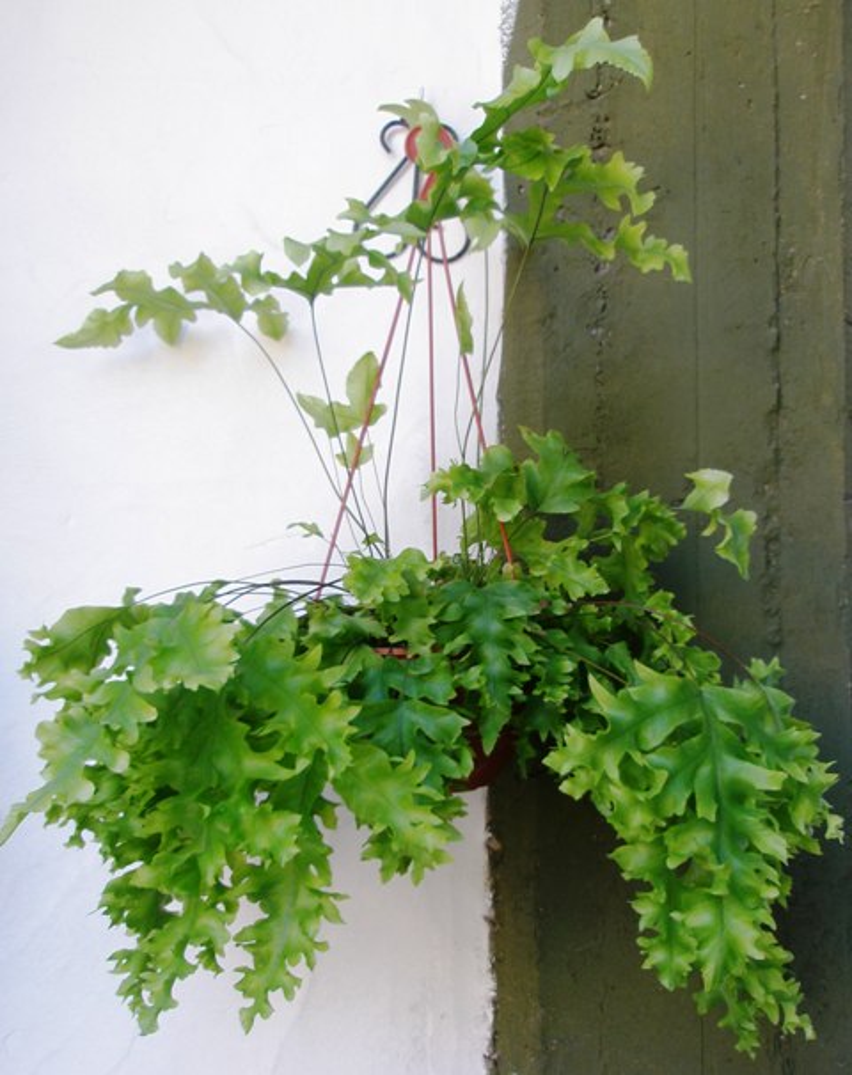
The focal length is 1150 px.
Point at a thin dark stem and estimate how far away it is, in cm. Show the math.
Position in the image: (398, 396)
Edges: (387, 552), (423, 254)
Size in pixels = √((423 − 387)² + (552 − 254)²) = 300 px
True size ≈ 30.6 cm
Depth = focal length × true size ÷ size in pixels = 1150 × 30.6 ÷ 300 = 117.3 cm
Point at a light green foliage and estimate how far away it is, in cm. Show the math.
Position in the image: (433, 643)
Edges: (249, 1026), (597, 18)
Size in pixels = √((597 − 249)² + (1026 − 18)²) = 1066 px
True size ≈ 81.8 cm
Depth = focal length × true size ÷ size in pixels = 1150 × 81.8 ÷ 1066 = 88.2 cm
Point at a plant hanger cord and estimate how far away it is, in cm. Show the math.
Position in the image: (430, 366)
Edges: (320, 596), (444, 128)
Size in pixels = √((444 − 320)² + (596 − 128)²) = 484 px
True size ≈ 44.7 cm
Depth = focal length × true size ÷ size in pixels = 1150 × 44.7 ÷ 484 = 106.2 cm
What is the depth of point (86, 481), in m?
1.205
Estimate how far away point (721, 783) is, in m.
0.834
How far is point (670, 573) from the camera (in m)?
1.122
